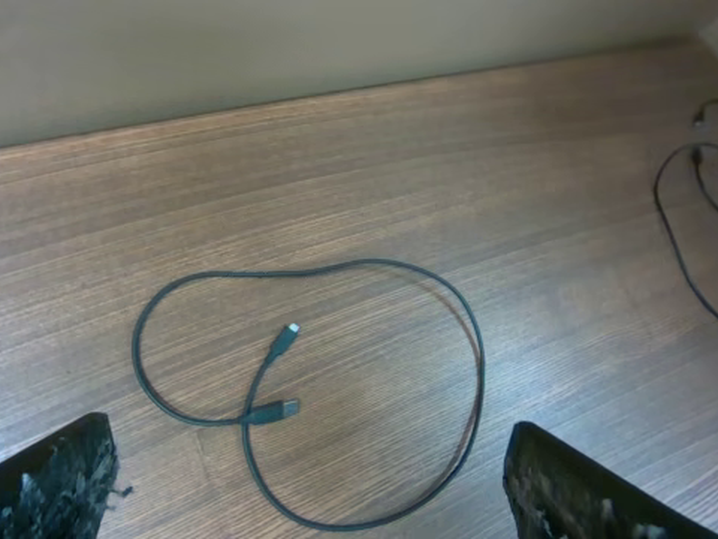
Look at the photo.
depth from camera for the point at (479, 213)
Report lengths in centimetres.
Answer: 53.9 cm
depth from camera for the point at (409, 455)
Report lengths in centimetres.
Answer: 40.5 cm
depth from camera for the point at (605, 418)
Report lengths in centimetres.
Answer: 48.7 cm
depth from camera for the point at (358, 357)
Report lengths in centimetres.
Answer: 42.4 cm
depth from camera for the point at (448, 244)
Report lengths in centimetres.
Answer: 50.7 cm
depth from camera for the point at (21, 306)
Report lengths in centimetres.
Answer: 34.7 cm
